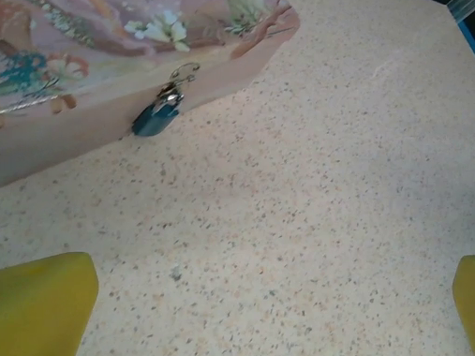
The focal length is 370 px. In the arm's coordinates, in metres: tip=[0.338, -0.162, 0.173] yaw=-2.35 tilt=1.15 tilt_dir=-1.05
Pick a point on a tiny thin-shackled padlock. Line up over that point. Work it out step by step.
Tiny thin-shackled padlock: pixel (157, 116)
Spot straight below the gripper: (129, 334)
Error right in the image ~ -0.018 m, after correcting for the viewing angle (in raw pixels, the point is right of the landing spot)
Error up in the image ~ 0.127 m
Image right, in the arm's axes = (cos(yaw), sin(yaw)) = (cos(-2.35), sin(-2.35)) = (-0.703, -0.711)
Image up, in the arm's axes = (-sin(yaw), cos(yaw)) = (0.711, -0.703)
Move = error right * image right + error up * image up = -0.018 * (-0.703, -0.711) + 0.127 * (0.711, -0.703) = (0.103, -0.076) m
Goal = tip + move = (0.338, -0.162) + (0.103, -0.076) = (0.441, -0.238) m
Length of the move = sqrt(0.103**2 + (-0.076)**2) = 0.128 m
Lined up before moving (within 0.02 m)? 0.128 >= 0.02, so no
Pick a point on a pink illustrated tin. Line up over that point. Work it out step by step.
Pink illustrated tin: pixel (53, 17)
Spot straight below the gripper: (129, 334)
Error right in the image ~ -0.086 m
Error up in the image ~ 0.129 m
Image right, in the arm's axes = (cos(yaw), sin(yaw)) = (cos(-2.35), sin(-2.35)) = (-0.703, -0.711)
Image up, in the arm's axes = (-sin(yaw), cos(yaw)) = (0.711, -0.703)
Move = error right * image right + error up * image up = -0.086 * (-0.703, -0.711) + 0.129 * (0.711, -0.703) = (0.152, -0.030) m
Goal = tip + move = (0.338, -0.162) + (0.152, -0.030) = (0.490, -0.192) m
Length of the move = sqrt(0.152**2 + (-0.030)**2) = 0.155 m
Lined up before moving (within 0.02 m)? 0.155 >= 0.02, so no
